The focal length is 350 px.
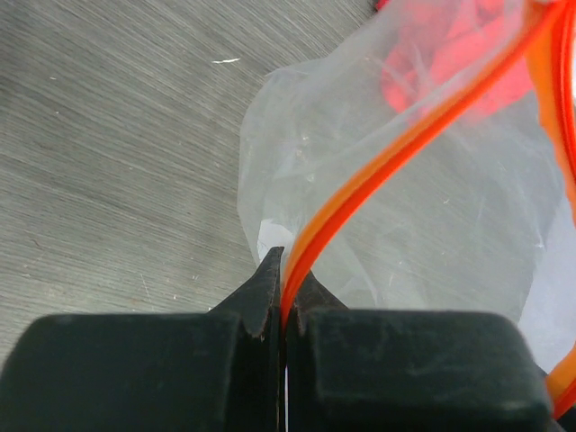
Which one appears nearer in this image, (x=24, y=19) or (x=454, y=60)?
(x=24, y=19)

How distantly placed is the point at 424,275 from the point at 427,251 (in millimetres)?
34

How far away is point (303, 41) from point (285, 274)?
0.284 m

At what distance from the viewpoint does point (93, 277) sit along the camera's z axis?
261 millimetres

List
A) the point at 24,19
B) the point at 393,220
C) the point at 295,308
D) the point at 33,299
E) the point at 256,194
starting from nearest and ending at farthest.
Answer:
the point at 295,308 < the point at 24,19 < the point at 33,299 < the point at 256,194 < the point at 393,220

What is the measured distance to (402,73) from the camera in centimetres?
38.1

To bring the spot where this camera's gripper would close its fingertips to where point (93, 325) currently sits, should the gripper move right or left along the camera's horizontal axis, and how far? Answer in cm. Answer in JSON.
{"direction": "left", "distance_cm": 1.6}

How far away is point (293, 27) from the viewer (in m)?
0.321

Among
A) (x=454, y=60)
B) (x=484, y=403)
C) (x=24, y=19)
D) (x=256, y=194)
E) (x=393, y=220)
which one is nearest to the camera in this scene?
(x=484, y=403)

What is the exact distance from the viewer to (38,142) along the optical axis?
23.3cm

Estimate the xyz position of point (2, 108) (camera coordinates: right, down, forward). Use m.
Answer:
(-0.182, -0.069, 0.221)

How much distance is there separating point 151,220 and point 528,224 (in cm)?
62.6

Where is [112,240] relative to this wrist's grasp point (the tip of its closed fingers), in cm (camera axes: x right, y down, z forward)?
(-13.1, 0.1, 11.5)

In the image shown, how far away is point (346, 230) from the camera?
0.388 metres

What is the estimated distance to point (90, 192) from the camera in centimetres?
25.3

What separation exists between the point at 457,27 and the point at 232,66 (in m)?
0.222

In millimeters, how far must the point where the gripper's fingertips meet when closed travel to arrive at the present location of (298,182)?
206

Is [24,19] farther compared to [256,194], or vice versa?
[256,194]

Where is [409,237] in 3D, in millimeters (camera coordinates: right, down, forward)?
(154, 25, 447)

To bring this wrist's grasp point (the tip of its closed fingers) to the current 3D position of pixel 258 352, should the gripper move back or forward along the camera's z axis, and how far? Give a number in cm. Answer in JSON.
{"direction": "back", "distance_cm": 10.4}

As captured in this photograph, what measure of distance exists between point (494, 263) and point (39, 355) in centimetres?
64.6

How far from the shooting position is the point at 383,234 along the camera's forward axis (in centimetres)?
42.0

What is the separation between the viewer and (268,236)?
33.7 centimetres

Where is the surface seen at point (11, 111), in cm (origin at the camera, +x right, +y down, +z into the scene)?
(-17.8, -6.8, 22.3)

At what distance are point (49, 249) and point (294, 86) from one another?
245 millimetres

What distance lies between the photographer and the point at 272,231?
33.8cm

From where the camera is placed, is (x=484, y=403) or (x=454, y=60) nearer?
(x=484, y=403)
